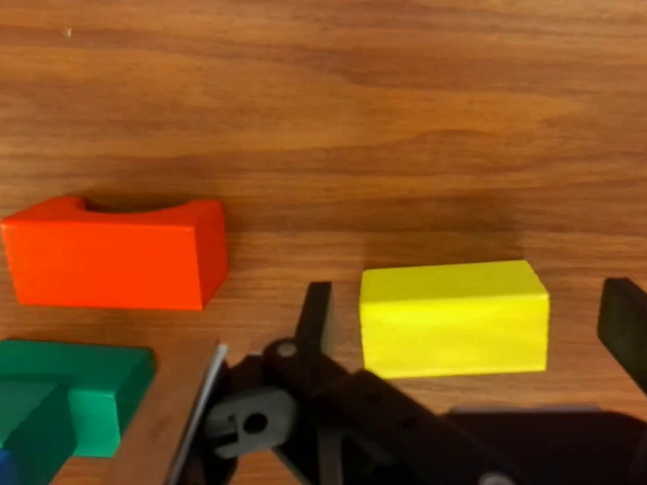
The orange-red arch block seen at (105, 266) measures 3 cm across.
